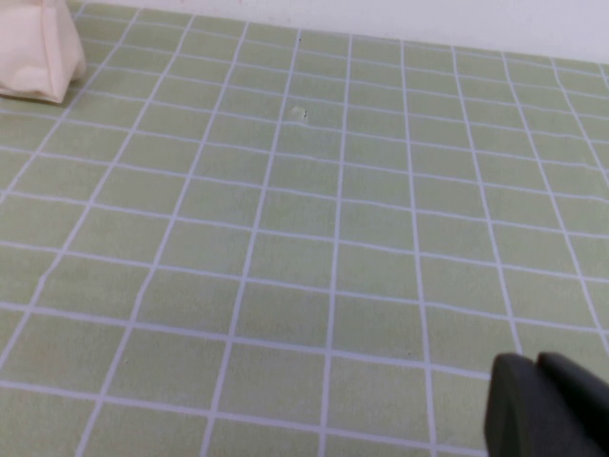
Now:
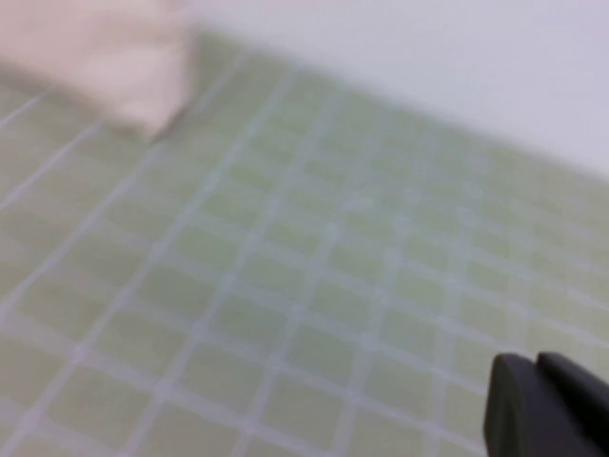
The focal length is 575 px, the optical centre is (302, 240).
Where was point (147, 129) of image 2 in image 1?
[46, 94]
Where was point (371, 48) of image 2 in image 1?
out of view
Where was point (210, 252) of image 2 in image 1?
[141, 199]
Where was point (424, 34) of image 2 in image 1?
out of view
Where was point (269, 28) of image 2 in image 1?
out of view
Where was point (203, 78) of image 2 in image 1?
[99, 43]
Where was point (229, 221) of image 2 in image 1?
[155, 166]
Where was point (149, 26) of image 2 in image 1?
out of view
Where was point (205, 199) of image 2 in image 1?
[124, 151]
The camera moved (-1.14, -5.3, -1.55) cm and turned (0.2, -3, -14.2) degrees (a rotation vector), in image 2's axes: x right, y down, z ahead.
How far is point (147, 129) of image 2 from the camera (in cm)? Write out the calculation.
In image 1: (46, 94)
Lens distortion: small
Corrected for the turn = (46, 94) rotated by (-0.2, 3, 14.2) degrees = (123, 46)
Parallax in y = 46 - 129 = -83 px
Pixels from centre = 46 - 240 = -194 px
Depth = (focal length * move down - pixels from centre * move ahead) / parallax = (575 * (-5.3) - (-194) * (-1.55)) / (-83) = (-3047.5 - 300.7) / (-83) = -3348.2 / (-83) = 40.3 cm
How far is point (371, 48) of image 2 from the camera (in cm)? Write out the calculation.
In image 1: out of view, so can't triangulate
Depth by eye ~ 54.2 cm
